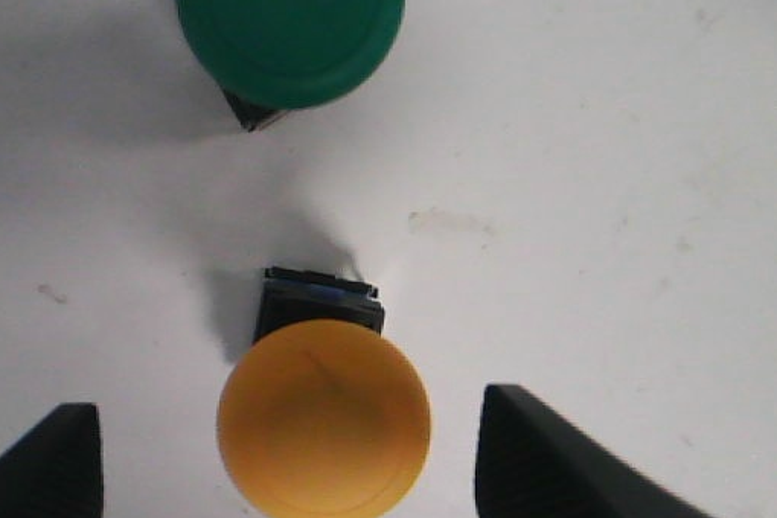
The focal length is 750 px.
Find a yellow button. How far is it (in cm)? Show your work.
Location: (322, 406)
Edge pixels: (218, 425), (428, 425)
Size in the image = 428 - 218 = 210 px
Real size ≈ 3.7 cm
Depth = focal length * real size / size in the image = 750 * 3.7 / 210 = 13.2 cm
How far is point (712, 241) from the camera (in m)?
0.214
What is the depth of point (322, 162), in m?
0.201
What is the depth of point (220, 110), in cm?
19.9
